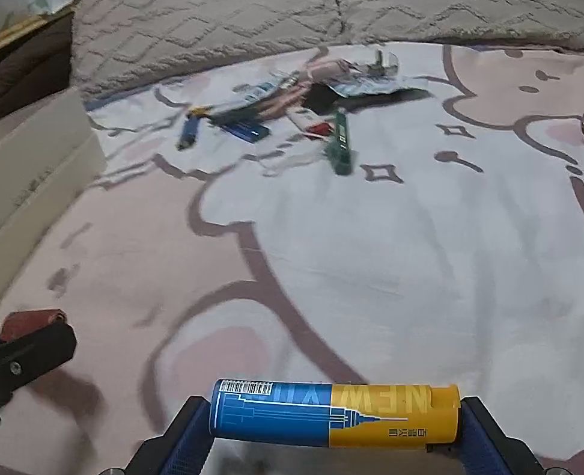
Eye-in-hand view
**From the camera's viewpoint, is the smooth blue-and-yellow lighter near <335, 412> closer in than the spot at pixel <313, 242>?**
yes

**How far into the scene is the spot at pixel <383, 311>, counting from the camera? Measure in mm. Roughly is fine.**
159

**When you look at this picture and think about how far things are from the camera, which would you say is nearer, the spot at pixel <238, 35> or the spot at pixel <255, 276>?**
spot at pixel <255, 276>

**What's the range from the camera to the spot at pixel <223, 46>? Measure in mm. Roughly is fine.**
668

**When you look at this picture and think about how far things are from the camera, which would you say is nearer, the spot at pixel <121, 33> or the spot at pixel <194, 430>?**
spot at pixel <194, 430>

